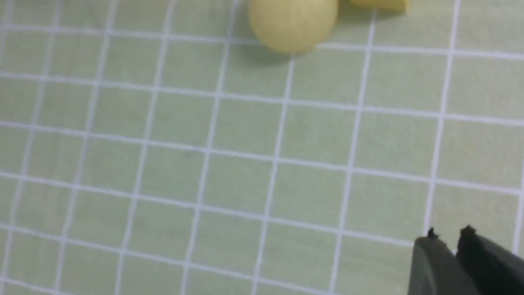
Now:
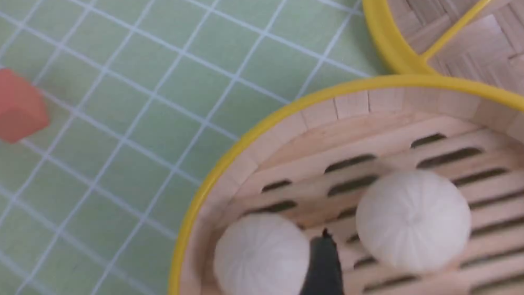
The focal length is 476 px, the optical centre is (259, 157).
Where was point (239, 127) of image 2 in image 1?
out of view
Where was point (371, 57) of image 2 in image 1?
out of view
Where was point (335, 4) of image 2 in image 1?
out of view
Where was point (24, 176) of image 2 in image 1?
out of view
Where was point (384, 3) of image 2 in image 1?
out of view
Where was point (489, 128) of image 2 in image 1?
out of view
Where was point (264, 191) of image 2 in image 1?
out of view
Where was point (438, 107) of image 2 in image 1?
out of view
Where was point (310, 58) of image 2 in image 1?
out of view
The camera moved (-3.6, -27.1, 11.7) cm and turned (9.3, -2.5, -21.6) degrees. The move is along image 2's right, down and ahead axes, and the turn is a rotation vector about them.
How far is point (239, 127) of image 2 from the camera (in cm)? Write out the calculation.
Same point in image 1: out of view, so can't triangulate
Depth by eye: about 33.9 cm
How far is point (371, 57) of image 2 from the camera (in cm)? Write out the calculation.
Same point in image 1: out of view, so can't triangulate
Depth by eye: about 32.1 cm
